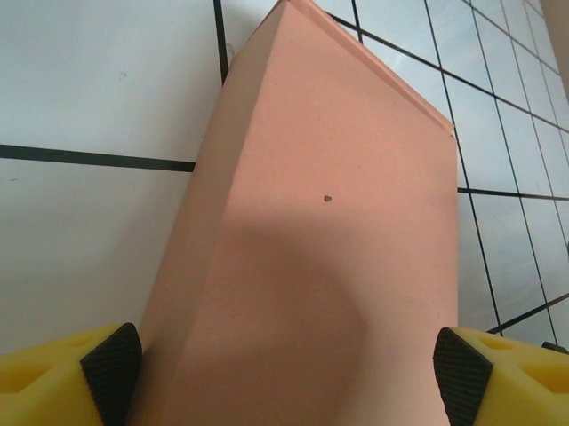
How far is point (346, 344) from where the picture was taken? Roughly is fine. 10 centimeters.
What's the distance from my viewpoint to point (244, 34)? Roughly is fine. 16 centimeters.
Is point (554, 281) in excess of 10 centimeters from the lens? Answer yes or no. Yes.
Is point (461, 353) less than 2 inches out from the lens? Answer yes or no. No.
